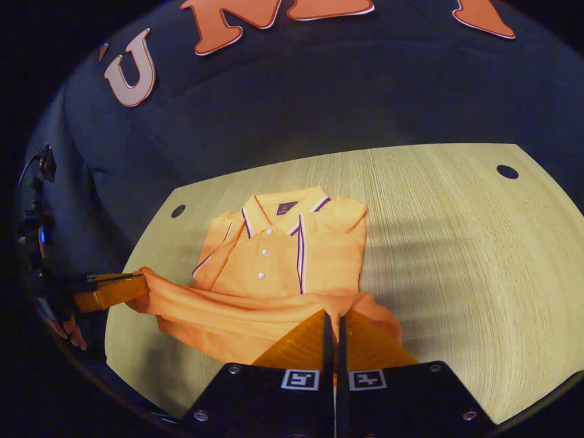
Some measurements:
The estimated depth of point (441,103) from the camera is 12.0 inches.
The estimated depth of the shirt @ (283,250) from the camera is 12.6 inches.
The estimated depth of point (375,109) from the camera is 14.3 inches.
The estimated depth of point (289,271) from the camera is 11.3 inches.
The estimated depth of point (493,191) from the camera is 9.5 inches.
The estimated depth of point (165,117) from the camera is 17.3 inches.
The camera sees point (329,225) at a depth of 12.6 inches.
